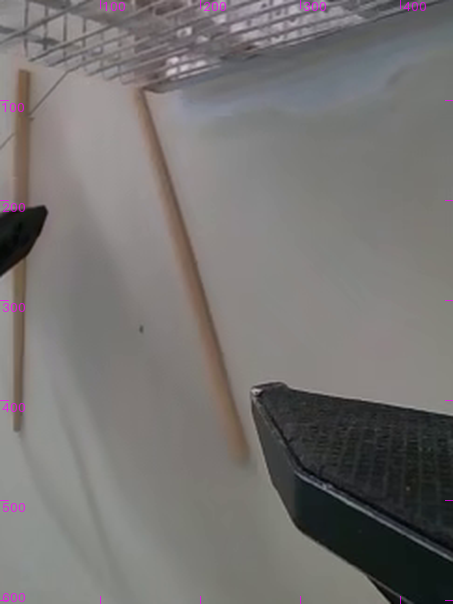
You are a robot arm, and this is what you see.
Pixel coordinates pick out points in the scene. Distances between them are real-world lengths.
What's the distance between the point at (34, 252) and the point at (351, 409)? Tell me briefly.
Roughly 39.2 cm.
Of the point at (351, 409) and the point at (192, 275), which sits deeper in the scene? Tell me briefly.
The point at (192, 275) is farther.
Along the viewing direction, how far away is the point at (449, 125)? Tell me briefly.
The camera is 25.9 cm from the point at (449, 125).
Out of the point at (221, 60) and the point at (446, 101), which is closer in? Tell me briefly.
The point at (446, 101) is closer to the camera.
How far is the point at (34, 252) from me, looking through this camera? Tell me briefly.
That's 45.9 cm.
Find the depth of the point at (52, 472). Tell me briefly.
Estimated at 43.7 cm.
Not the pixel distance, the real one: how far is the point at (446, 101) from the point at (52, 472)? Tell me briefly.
The distance is about 30.5 cm.
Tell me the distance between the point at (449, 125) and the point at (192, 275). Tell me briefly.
About 14.4 cm, straight-line.
